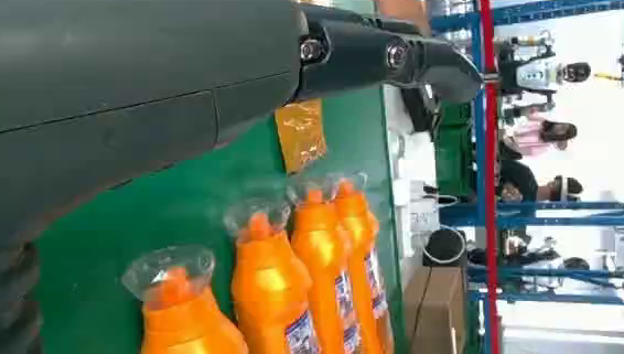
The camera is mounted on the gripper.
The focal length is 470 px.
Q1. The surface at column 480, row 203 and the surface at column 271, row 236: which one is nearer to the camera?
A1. The surface at column 271, row 236

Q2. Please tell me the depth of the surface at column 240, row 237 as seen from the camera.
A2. 438 millimetres

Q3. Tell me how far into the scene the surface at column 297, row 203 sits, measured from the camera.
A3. 553 millimetres

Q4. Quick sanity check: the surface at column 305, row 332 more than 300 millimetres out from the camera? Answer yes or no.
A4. Yes

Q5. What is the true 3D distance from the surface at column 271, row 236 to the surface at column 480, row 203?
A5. 2297 millimetres

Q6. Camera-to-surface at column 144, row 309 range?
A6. 339 millimetres

